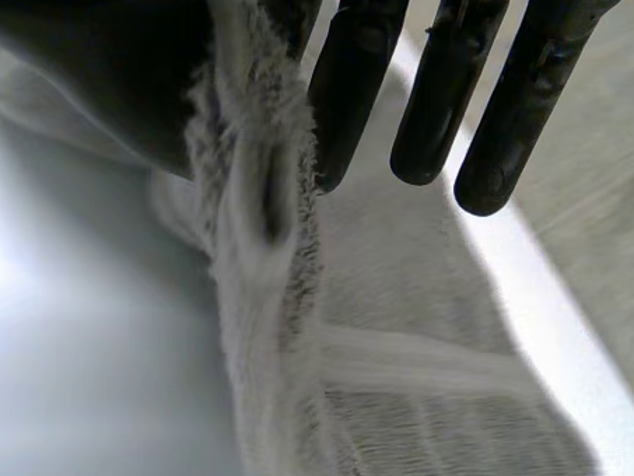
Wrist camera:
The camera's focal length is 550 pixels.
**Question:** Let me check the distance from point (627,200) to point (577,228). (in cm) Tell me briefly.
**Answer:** Straight-line distance, point (627,200) to point (577,228): 5.4 cm.

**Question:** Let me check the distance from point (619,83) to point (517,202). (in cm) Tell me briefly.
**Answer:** Straight-line distance, point (619,83) to point (517,202): 15.6 cm.

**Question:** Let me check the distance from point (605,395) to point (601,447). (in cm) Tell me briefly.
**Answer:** Straight-line distance, point (605,395) to point (601,447): 7.3 cm.

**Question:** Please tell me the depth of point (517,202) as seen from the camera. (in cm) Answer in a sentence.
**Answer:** By my estimate, point (517,202) is 62.6 cm from the camera.

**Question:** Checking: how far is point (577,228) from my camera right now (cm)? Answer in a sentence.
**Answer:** From the viewpoint of this photo, point (577,228) is 57.6 cm away.

